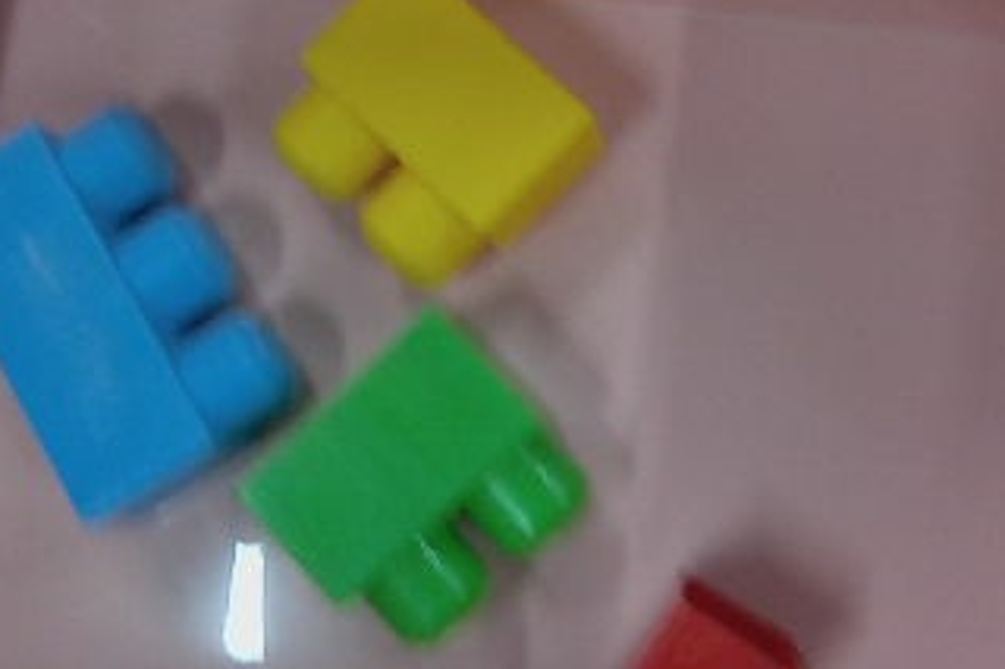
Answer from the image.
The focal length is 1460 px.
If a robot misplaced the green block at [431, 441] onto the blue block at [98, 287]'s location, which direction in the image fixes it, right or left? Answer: right
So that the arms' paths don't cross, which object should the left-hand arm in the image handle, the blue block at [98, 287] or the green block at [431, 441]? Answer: the blue block
